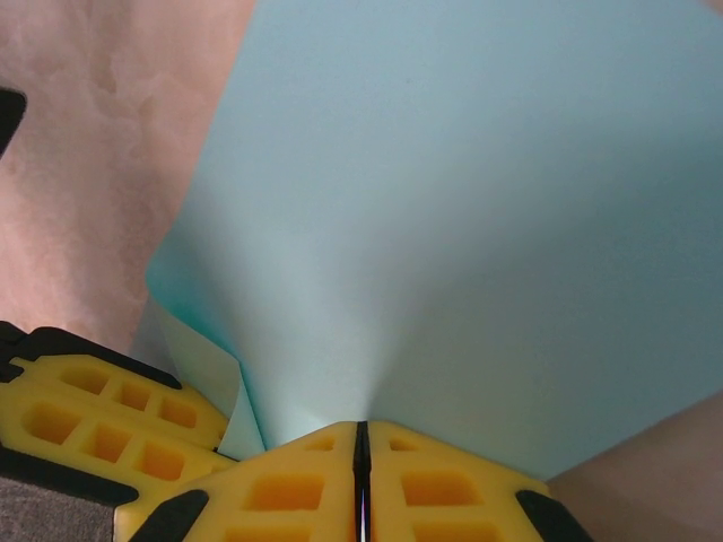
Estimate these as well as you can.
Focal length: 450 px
Q1. Can you tell how far the point at (707, 245) is from the camera?
A: 10.9cm
B: 5.5cm
A1. B

Q2. How far does the camera sit from the point at (34, 81)?
A: 6.8cm
B: 14.9cm
A2. B

Q3. What's the 3D distance the point at (627, 398) to the point at (34, 81)?
A: 8.8cm
B: 19.1cm
C: 41.5cm
A3. B

Q4. What's the distance to the point at (627, 398) from the camera position?
A: 9.8cm
B: 6.4cm
C: 15.0cm
A4. B

Q5. The point at (502, 411) and the point at (206, 465): which one is nearer to the camera?
A: the point at (206, 465)
B: the point at (502, 411)
A5. B

